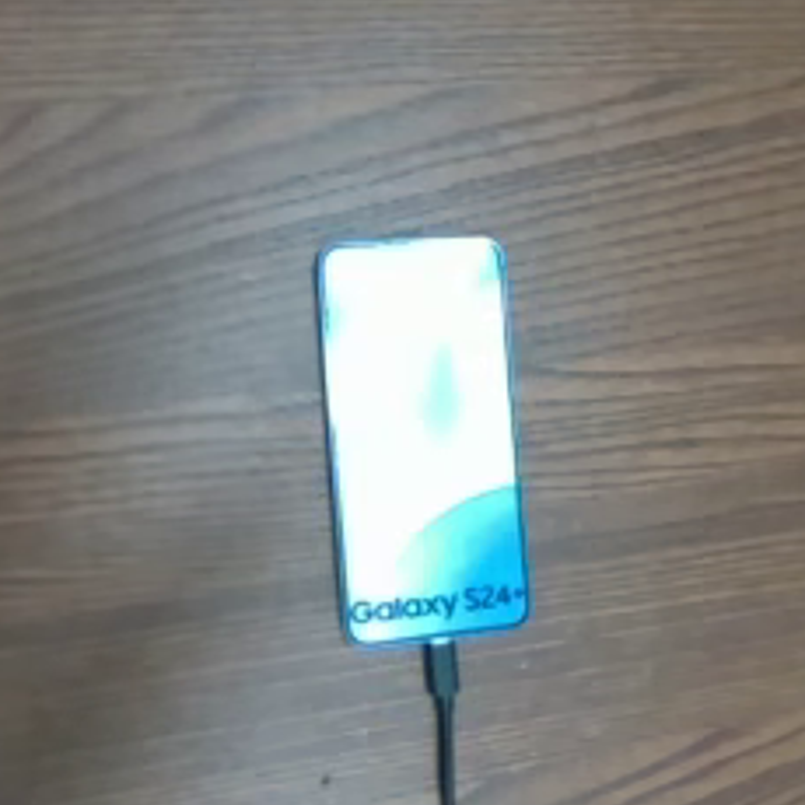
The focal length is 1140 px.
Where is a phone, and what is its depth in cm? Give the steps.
Position in the image: (414, 295)
Opposite edges: (409, 238), (437, 640)
Size in pixels = sqrt((437 - 409)^2 + (640 - 238)^2) = 403 px
Actual size: about 15.9 cm
Depth = focal length * actual size / size in pixels = 1140 * 15.9 / 403 = 45.0 cm
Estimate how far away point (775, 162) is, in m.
0.516
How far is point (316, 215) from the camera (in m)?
0.456
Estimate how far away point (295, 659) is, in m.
0.440
